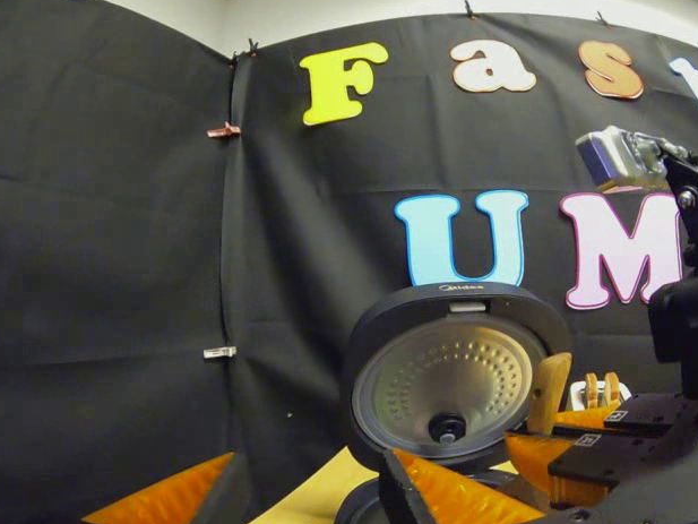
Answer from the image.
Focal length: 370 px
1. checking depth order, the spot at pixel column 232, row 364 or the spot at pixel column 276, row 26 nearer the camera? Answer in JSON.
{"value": "spot at pixel column 232, row 364"}
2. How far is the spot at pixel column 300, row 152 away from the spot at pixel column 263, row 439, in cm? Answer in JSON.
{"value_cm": 95.8}
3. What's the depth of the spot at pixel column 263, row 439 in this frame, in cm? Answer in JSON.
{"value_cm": 91.6}
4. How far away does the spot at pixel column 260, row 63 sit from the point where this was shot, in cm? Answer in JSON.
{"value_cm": 107.6}
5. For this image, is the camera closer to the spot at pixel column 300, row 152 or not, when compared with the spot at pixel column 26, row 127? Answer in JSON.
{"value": false}
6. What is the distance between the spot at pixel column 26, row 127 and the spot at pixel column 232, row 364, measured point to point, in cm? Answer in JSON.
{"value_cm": 88.4}
